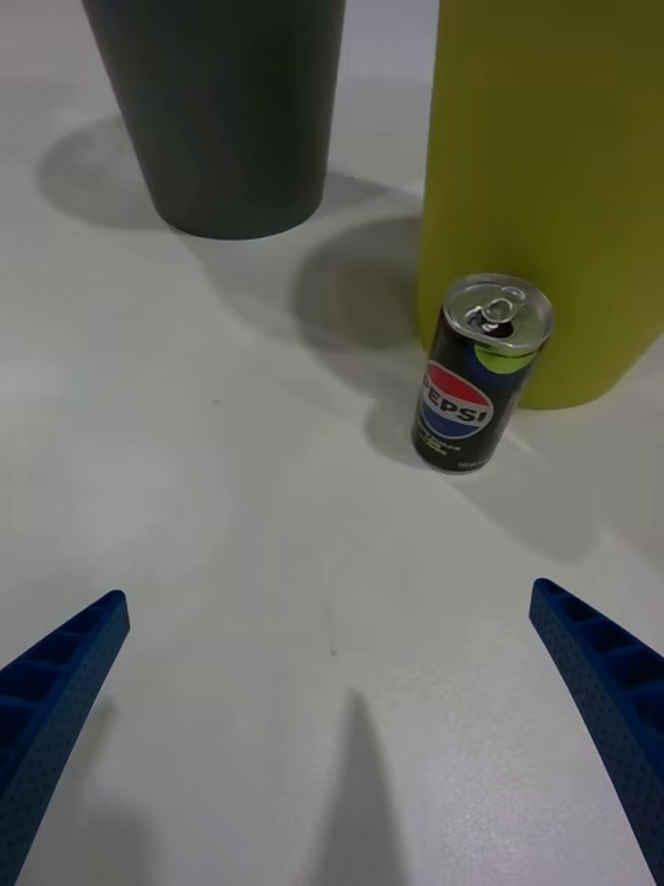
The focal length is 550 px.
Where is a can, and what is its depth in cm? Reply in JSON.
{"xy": [479, 374], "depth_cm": 25.2}
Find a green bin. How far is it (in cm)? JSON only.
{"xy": [554, 180], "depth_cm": 23.1}
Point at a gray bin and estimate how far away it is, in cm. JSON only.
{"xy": [228, 111], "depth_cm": 36.3}
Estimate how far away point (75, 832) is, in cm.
20.3
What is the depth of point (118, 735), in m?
0.225
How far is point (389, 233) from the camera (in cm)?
45.9
